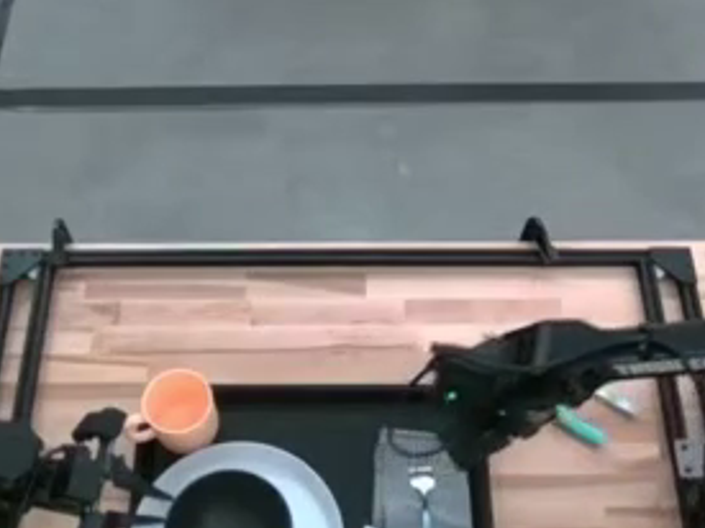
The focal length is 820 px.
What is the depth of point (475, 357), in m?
0.84
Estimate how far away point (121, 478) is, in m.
0.91
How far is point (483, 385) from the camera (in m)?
0.84
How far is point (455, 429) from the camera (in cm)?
94.0
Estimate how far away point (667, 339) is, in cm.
72.3
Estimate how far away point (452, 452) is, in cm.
93.7
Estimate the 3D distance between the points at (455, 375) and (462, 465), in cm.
13.9
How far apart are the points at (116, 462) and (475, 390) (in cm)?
40.6
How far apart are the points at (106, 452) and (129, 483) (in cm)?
4.6
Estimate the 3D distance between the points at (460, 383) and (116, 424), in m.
0.38
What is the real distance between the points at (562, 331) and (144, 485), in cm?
48.6
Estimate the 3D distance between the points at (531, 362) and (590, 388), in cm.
6.0
